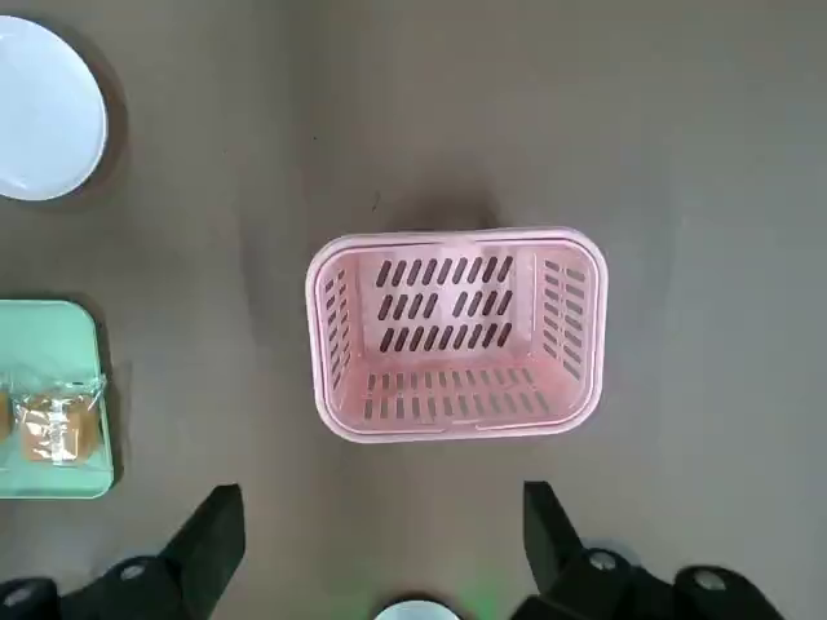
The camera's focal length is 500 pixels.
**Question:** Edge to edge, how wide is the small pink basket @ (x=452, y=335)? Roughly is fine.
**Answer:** Around 19 cm across.

